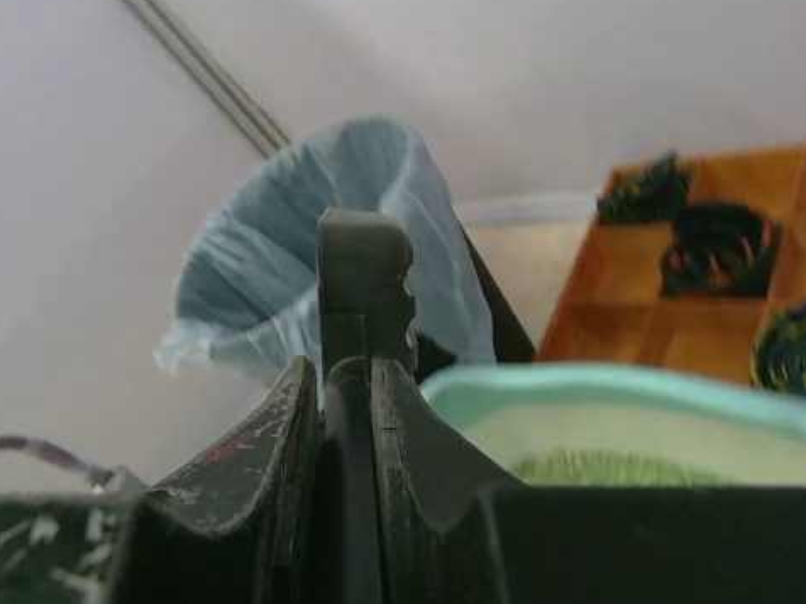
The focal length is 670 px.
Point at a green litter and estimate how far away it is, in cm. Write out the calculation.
Pixel: (559, 467)
Edges: (512, 467), (690, 467)
Apparent span = 690 − 512 = 178 px
True span ≈ 13.2 cm
Depth = focal length × true span / apparent span = 670 × 13.2 / 178 = 49.7 cm
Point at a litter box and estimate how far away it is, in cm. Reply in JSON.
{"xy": [559, 425], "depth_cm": 49.8}
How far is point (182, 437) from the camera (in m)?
0.849
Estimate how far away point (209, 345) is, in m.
0.447
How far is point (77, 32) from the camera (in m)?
0.748
